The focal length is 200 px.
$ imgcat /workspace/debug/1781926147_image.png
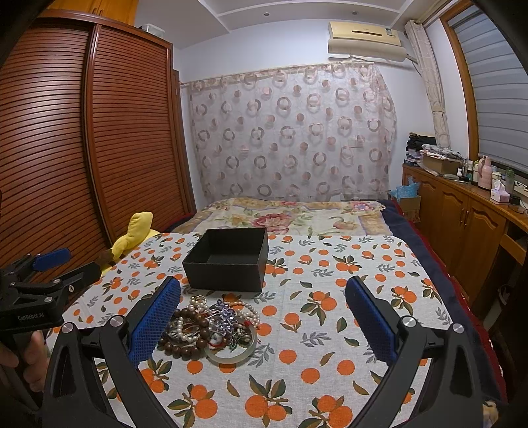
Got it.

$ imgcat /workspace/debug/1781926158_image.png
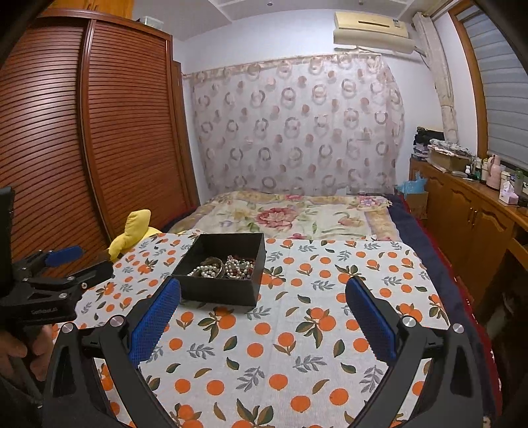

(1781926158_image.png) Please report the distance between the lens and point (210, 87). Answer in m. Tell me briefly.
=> About 1.88 meters from the camera.
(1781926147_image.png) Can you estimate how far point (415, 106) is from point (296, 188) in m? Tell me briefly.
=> roughly 1.75 meters
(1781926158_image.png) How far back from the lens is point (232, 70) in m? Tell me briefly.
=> Maybe 1.75 meters.
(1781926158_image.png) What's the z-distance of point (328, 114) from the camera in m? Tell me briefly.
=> About 1.76 meters from the camera.
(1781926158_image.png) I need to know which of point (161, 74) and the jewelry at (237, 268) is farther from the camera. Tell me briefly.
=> The farther one is point (161, 74).
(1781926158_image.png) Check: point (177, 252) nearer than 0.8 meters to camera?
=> Yes.
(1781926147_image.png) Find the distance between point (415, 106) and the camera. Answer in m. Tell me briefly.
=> Depth: 1.49 meters.
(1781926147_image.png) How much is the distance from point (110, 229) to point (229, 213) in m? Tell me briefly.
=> They're about 0.80 meters apart.
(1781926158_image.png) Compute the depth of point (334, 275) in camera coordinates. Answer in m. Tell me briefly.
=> 0.33 meters or so.
